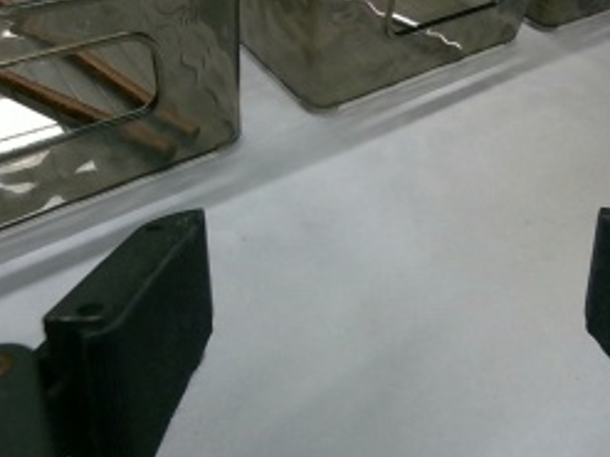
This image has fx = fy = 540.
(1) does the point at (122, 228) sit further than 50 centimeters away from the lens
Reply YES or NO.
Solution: NO.
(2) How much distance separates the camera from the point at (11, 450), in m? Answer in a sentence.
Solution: The point at (11, 450) sits 0.052 meters from the camera.
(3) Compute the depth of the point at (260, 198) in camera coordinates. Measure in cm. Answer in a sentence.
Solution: The camera sees the point at (260, 198) at a depth of 20.6 centimeters.
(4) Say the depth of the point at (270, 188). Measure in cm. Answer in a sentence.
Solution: The point at (270, 188) is at a depth of 21.0 centimeters.
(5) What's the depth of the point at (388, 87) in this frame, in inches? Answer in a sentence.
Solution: In camera coordinates, the point at (388, 87) has a depth of 10.2 inches.
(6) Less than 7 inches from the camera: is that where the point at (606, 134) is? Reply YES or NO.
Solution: NO.
